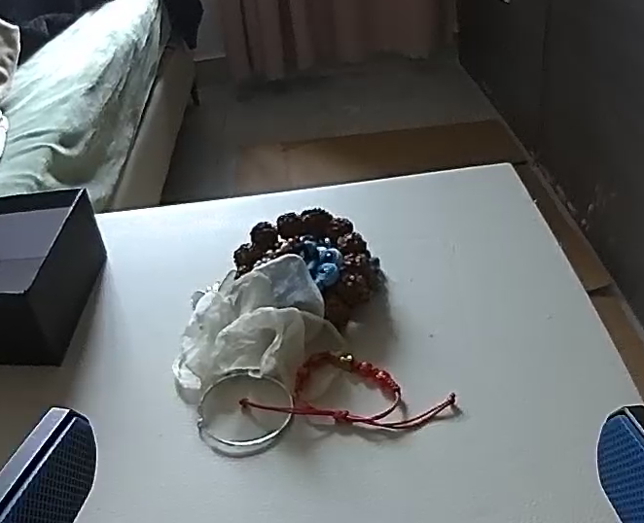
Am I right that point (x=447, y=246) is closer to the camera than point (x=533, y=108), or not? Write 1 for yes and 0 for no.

1

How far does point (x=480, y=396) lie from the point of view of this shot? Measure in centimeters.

The depth is 30.0cm.

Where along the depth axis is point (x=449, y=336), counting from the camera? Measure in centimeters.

Roughly 33.6cm from the viewpoint.

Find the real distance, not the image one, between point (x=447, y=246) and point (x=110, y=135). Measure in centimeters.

Looks like 66.7cm.

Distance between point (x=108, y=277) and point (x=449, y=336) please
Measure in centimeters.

Roughly 24.3cm.

